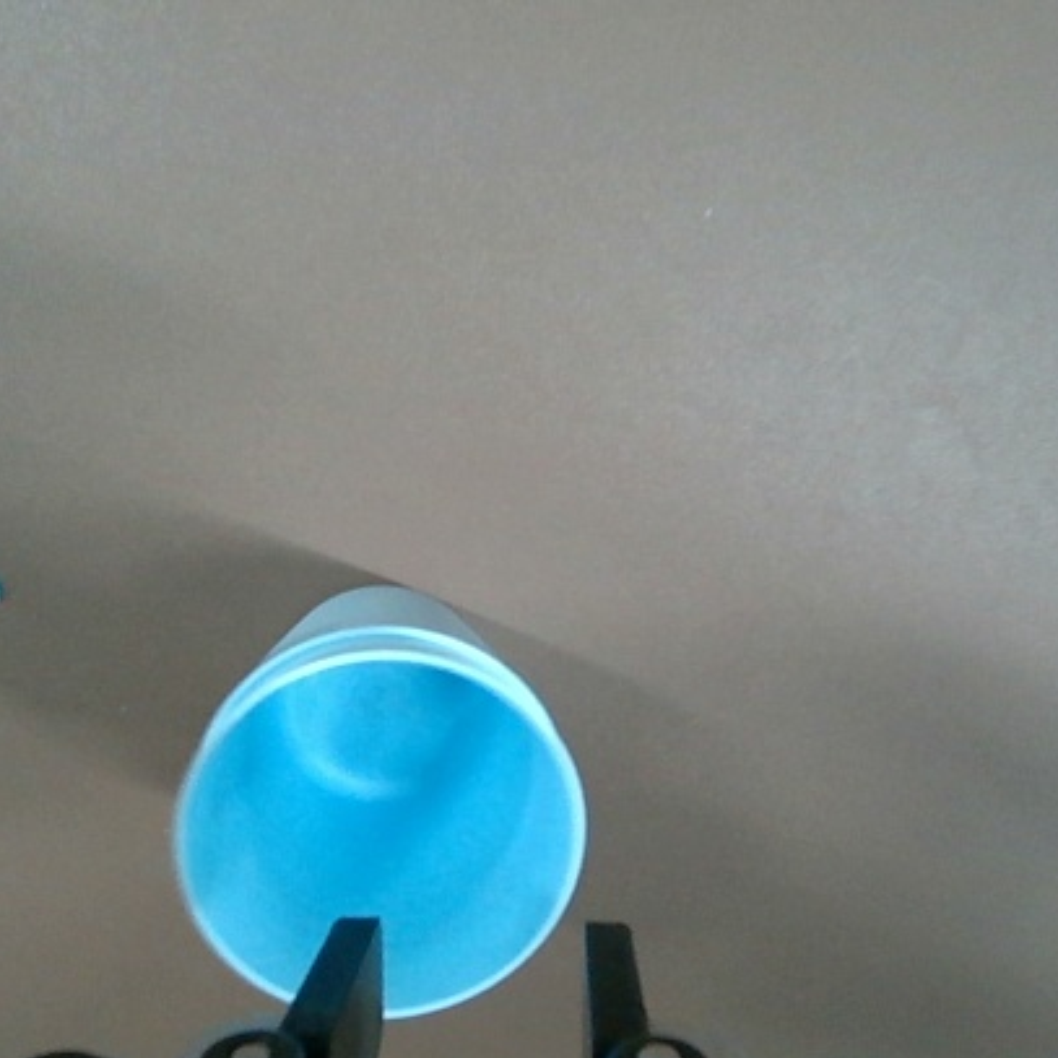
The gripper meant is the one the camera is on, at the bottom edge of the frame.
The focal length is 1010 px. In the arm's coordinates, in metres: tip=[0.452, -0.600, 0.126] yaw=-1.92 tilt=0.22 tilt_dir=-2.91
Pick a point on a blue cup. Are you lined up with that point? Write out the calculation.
Blue cup: pixel (383, 778)
Going straight down, the gripper lands at: (454, 750)
Offset right in the picture ≈ -0.020 m
Offset up in the picture ≈ -0.009 m
Picture right, in the arm's axes = (cos(yaw), sin(yaw)) = (cos(-1.92), sin(-1.92)) = (-0.342, -0.940)
Picture up, in the arm's axes = (-sin(yaw), cos(yaw)) = (0.940, -0.342)
Move = offset right · picture right + offset up · picture up = -0.020 · (-0.342, -0.940) + (-0.009) · (0.940, -0.342) = (-0.002, 0.022) m
Goal = tip + move = (0.452, -0.600) + (-0.002, 0.022) = (0.450, -0.578) m
Distance to move = √((-0.002)² + 0.022²) = 0.022 m
Lined up (within 0.02 m)? 0.022 ≥ 0.02, so no
